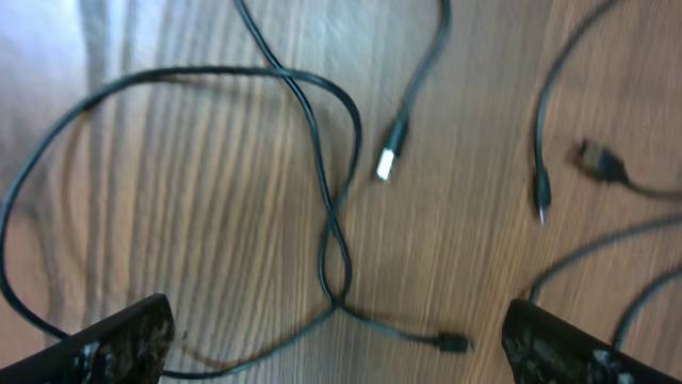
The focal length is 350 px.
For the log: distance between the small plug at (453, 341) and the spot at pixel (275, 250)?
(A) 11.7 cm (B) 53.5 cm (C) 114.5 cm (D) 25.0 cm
A
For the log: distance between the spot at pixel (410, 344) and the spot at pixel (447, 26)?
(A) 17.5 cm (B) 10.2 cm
A
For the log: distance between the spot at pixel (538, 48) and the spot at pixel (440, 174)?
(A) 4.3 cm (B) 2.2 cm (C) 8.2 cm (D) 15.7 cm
C
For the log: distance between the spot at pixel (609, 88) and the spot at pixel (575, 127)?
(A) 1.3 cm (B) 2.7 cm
B
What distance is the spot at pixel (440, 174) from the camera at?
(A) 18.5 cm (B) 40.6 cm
A
